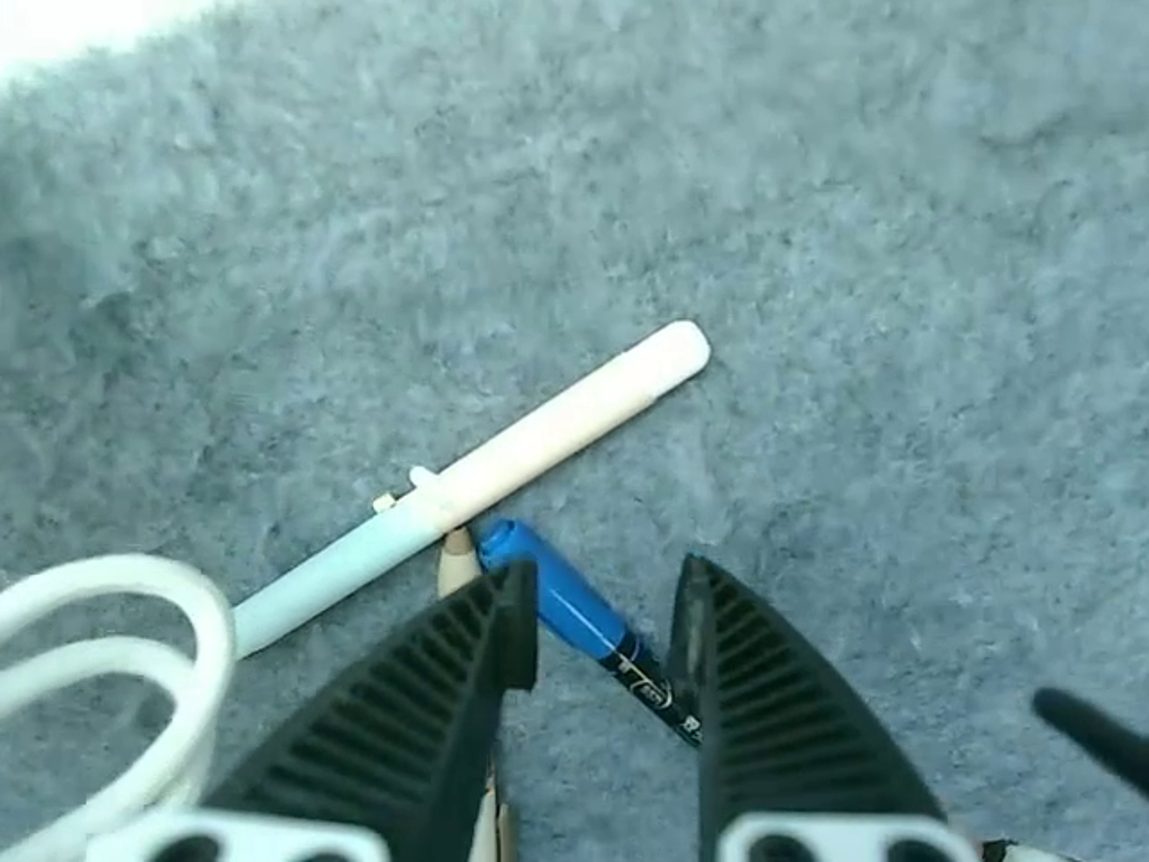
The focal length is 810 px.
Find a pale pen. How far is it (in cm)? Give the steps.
Location: (541, 433)
Endpoints: (451, 463), (481, 511)
Apparent span = √((481 − 451)² + (511 − 463)²) = 57 px
Physical span ≈ 1.2 cm
Distance = focal length × physical span ÷ apparent span = 810 × 1.2 ÷ 57 = 17.1 cm
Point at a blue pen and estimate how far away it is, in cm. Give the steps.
Location: (586, 627)
Endpoints: (577, 648), (613, 608)
Apparent span = √((613 − 577)² + (648 − 608)²) = 54 px
Physical span ≈ 1.3 cm
Distance = focal length × physical span ÷ apparent span = 810 × 1.3 ÷ 54 = 19.5 cm
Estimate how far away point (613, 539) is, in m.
0.189
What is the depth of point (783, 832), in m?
0.073
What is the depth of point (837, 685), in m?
0.098
